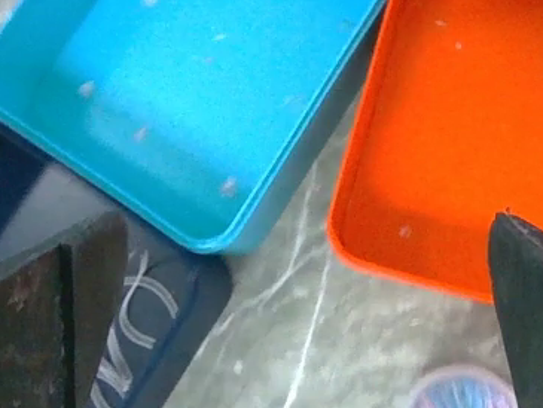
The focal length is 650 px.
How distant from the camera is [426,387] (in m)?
0.302

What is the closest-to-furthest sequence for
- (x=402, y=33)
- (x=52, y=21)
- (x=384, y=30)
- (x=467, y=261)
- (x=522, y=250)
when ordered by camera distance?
1. (x=522, y=250)
2. (x=384, y=30)
3. (x=467, y=261)
4. (x=402, y=33)
5. (x=52, y=21)

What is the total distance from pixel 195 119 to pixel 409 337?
0.588 feet

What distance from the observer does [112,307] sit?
0.147 meters

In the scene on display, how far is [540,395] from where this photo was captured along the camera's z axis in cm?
11.1

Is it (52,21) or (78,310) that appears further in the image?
(52,21)

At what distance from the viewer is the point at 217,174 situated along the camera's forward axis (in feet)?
1.279

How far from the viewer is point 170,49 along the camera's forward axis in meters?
0.409

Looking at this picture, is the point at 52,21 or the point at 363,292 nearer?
the point at 363,292

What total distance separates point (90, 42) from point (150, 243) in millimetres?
139

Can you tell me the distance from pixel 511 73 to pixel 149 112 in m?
0.219

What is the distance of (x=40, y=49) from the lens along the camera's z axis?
410 millimetres

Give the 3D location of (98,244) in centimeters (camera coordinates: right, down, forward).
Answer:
(-3.5, 0.8, 13.7)

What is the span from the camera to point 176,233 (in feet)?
1.094

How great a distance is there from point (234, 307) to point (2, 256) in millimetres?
154

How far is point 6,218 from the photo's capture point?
42.3 cm

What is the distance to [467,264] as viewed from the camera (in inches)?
13.73

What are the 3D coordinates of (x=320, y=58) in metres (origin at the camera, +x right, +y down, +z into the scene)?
(0.030, -0.087, 0.382)

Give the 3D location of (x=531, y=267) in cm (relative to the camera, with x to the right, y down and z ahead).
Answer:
(4.7, 1.1, 11.3)

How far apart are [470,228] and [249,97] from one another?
0.152 meters

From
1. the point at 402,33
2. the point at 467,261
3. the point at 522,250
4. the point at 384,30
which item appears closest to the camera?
the point at 522,250

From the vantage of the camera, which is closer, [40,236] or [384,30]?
[384,30]

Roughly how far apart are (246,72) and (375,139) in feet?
0.297
